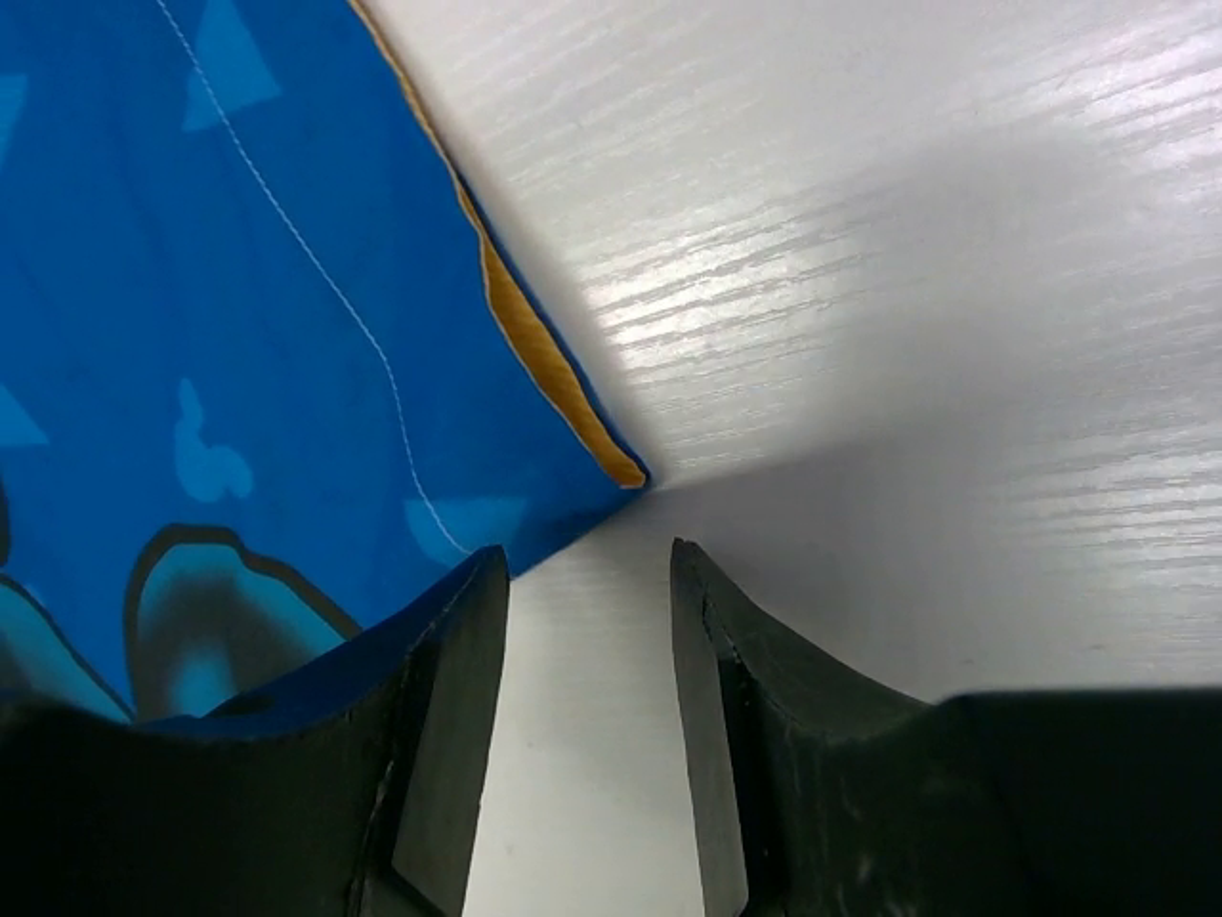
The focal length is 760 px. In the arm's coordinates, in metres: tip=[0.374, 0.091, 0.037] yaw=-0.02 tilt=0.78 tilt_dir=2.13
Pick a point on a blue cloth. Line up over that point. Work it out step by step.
Blue cloth: at (273, 411)
Spot straight below the gripper: (615, 544)
Offset right in the picture ≈ -0.094 m
Offset up in the picture ≈ 0.022 m
Picture right, in the arm's axes = (cos(yaw), sin(yaw)) = (cos(-0.02), sin(-0.02)) = (1.000, -0.020)
Picture up, in the arm's axes = (-sin(yaw), cos(yaw)) = (0.020, 1.000)
Move = offset right × picture right + offset up × picture up = -0.094 × (1.000, -0.020) + 0.022 × (0.020, 1.000) = (-0.094, 0.024) m
Target = tip + move = (0.374, 0.091) + (-0.094, 0.024) = (0.280, 0.115) m
Distance to move = √((-0.094)² + 0.024²) = 0.097 m
Lined up before moving (within 0.02 m)? 0.097 ≥ 0.02, so no
